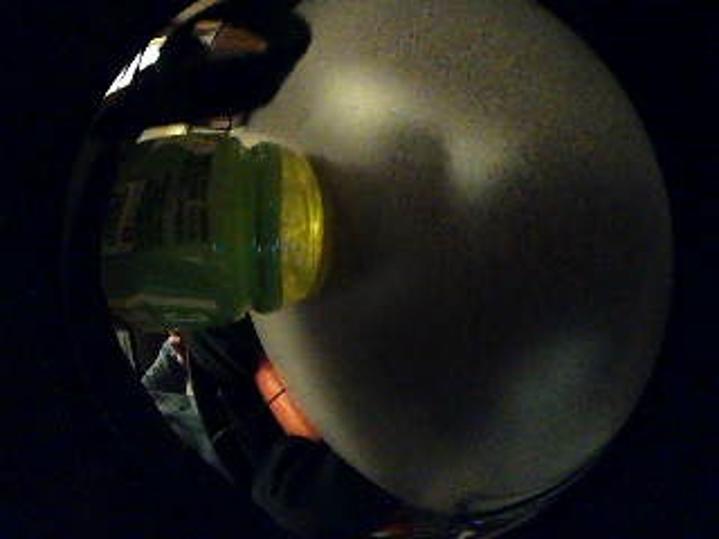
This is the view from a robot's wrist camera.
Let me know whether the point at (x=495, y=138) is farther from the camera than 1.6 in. no
